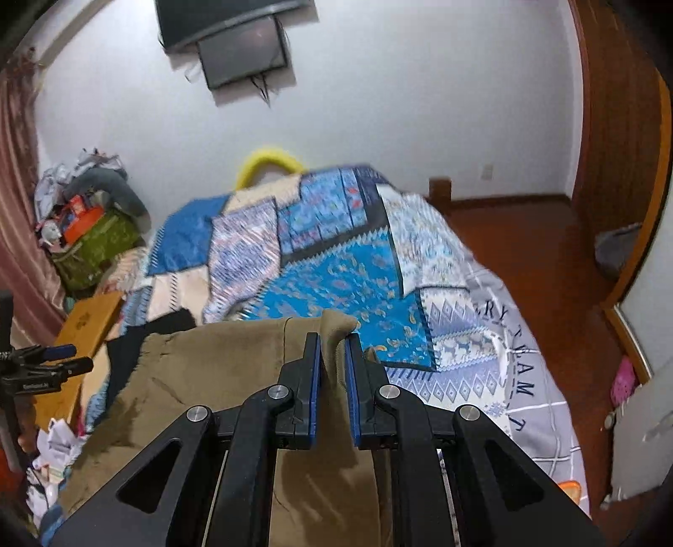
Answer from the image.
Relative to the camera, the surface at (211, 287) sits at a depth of 0.52m.
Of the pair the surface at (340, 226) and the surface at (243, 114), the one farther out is the surface at (243, 114).
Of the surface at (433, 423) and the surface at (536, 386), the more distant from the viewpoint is the surface at (536, 386).
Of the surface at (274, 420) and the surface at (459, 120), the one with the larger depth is the surface at (459, 120).
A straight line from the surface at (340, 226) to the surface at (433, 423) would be 0.44m long.
